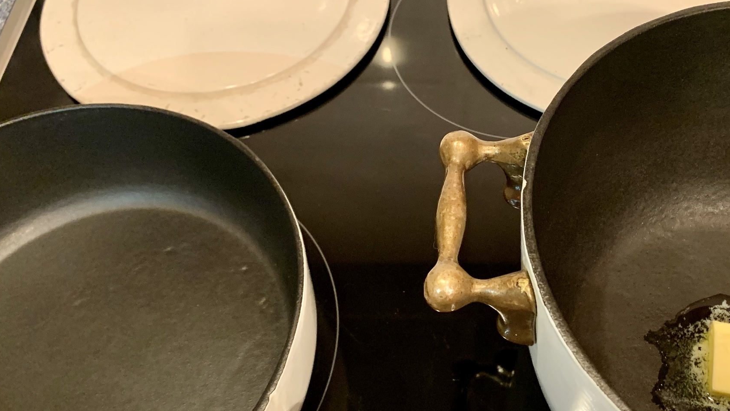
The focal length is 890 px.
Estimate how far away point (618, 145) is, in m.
0.553
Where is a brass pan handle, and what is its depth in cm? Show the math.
Position in the image: (454, 224)
Edges: (468, 132), (503, 336)
Apparent size = sqrt((503 - 468)^2 + (336 - 132)^2) = 207 px
True size: about 10.1 cm
Depth = focal length * true size / apparent size = 890 * 10.1 / 207 = 43.4 cm
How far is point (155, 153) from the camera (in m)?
0.568
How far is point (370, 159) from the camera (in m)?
0.591
